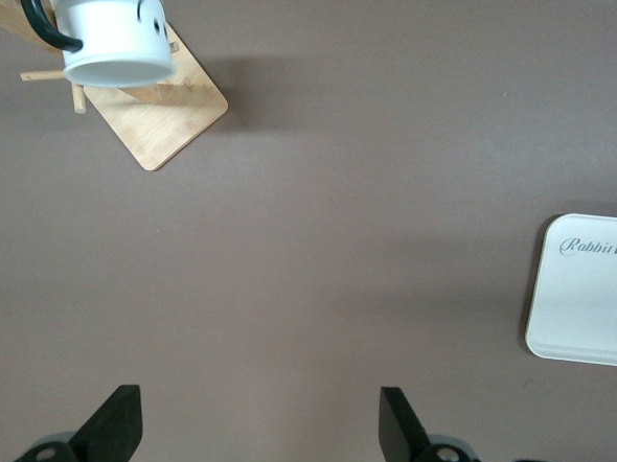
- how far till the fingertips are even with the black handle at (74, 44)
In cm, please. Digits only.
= 15.6
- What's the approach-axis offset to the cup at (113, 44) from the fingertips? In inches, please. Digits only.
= 6.4
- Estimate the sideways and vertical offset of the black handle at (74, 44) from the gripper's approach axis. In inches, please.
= left 5.8, up 8.2
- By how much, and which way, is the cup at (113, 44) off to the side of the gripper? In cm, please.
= left 12.2
